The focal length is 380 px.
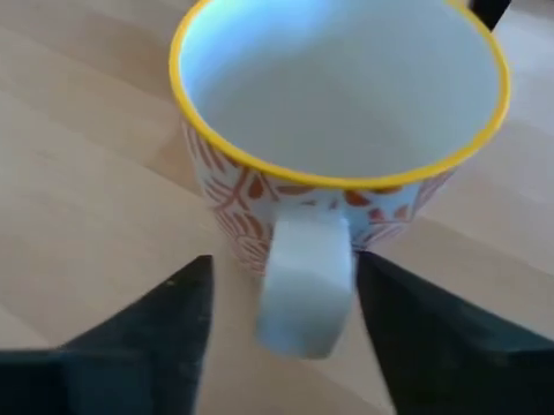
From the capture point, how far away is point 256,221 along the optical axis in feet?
0.34

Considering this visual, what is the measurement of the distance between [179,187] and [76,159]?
6.3 centimetres

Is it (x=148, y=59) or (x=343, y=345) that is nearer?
(x=343, y=345)

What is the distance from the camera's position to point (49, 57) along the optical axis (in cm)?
24.3

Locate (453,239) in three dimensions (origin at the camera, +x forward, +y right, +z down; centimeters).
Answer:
(19.1, 8.6, 1.6)

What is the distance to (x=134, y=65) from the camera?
24.3cm

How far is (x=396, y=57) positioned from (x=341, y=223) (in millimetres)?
72

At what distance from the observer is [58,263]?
17.1cm

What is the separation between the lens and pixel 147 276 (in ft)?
0.56

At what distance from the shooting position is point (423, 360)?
7.8 cm

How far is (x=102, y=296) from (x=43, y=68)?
0.559 ft

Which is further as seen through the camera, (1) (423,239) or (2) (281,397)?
(1) (423,239)

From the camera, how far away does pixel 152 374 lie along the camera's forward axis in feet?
0.18

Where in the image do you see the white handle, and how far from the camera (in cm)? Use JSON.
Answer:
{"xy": [306, 283], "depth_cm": 8.4}

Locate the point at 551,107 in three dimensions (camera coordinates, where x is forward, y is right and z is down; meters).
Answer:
(0.242, 0.169, -0.062)

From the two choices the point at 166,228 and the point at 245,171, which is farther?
the point at 166,228

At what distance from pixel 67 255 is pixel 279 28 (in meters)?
0.14

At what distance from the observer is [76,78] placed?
0.23 m
